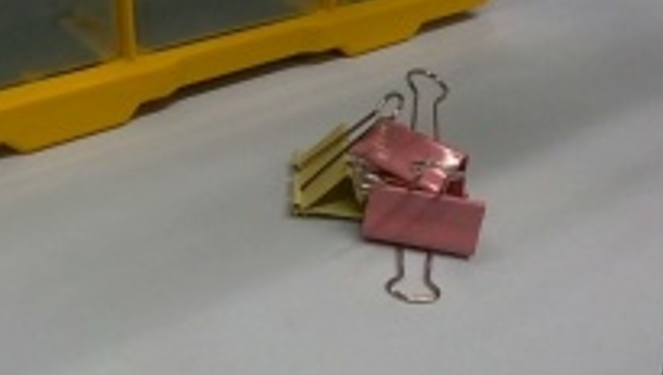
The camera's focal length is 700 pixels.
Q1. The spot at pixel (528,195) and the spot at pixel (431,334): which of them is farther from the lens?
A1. The spot at pixel (528,195) lies farther out.

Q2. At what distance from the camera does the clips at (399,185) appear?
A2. Depth: 26.1 cm.

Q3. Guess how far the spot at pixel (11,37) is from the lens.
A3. That's 27.9 cm.

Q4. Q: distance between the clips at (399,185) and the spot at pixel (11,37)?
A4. It comes to 16.7 cm.

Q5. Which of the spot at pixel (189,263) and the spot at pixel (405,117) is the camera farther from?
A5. Probably the spot at pixel (405,117).

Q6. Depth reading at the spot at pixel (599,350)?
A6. About 23.0 cm.

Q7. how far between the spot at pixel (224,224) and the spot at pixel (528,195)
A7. Approximately 12.9 cm.

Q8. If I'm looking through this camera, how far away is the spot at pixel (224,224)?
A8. I'd estimate 26.5 cm.

